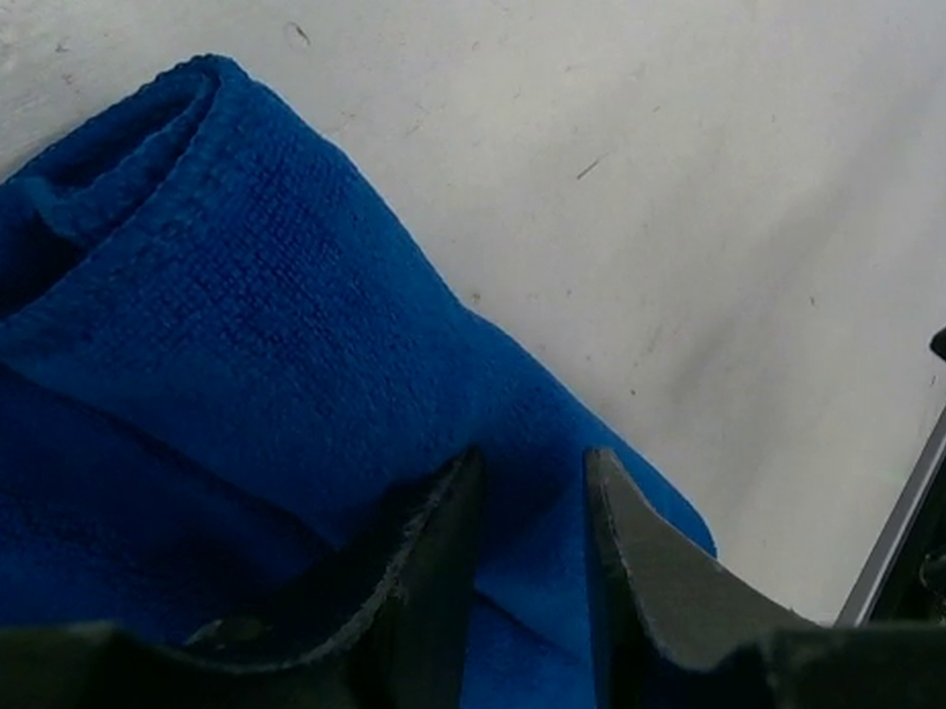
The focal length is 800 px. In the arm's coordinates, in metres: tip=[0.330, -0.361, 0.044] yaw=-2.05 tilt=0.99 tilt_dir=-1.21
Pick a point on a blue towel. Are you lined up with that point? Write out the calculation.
Blue towel: at (186, 348)
Going straight down, the gripper lands at: (531, 456)
Offset right in the picture: about -0.062 m
Offset up in the picture: about 0.029 m
Picture right, in the arm's axes = (cos(yaw), sin(yaw)) = (cos(-2.05), sin(-2.05)) = (-0.461, -0.887)
Picture up, in the arm's axes = (-sin(yaw), cos(yaw)) = (0.887, -0.461)
Move = offset right * picture right + offset up * picture up = -0.062 * (-0.461, -0.887) + 0.029 * (0.887, -0.461) = (0.054, 0.042) m
New position = tip + move = (0.330, -0.361) + (0.054, 0.042) = (0.384, -0.319) m
Distance to move = sqrt(0.054^2 + 0.042^2) = 0.068 m
Lined up (within 0.02 m)? 0.068 >= 0.02, so no
